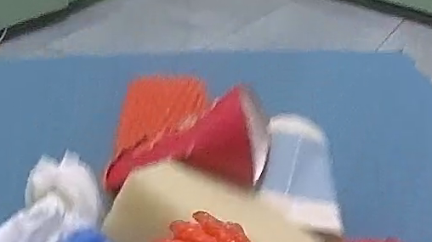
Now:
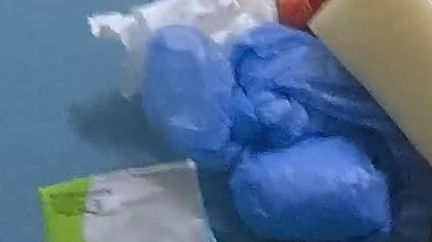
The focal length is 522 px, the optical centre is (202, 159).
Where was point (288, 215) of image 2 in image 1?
out of view
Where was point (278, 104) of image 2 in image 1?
out of view
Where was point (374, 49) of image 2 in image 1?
out of view
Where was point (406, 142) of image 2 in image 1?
out of view
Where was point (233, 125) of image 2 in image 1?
out of view
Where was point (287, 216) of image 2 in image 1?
out of view
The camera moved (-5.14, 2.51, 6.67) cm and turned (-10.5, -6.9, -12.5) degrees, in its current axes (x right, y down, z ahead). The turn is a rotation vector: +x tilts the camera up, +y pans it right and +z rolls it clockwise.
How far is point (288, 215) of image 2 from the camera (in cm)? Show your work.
Match in image 1: out of view, so can't triangulate
Estimated depth ≈ 15.1 cm
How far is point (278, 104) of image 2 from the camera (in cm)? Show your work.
Match in image 1: out of view, so can't triangulate
Estimated depth ≈ 15.9 cm
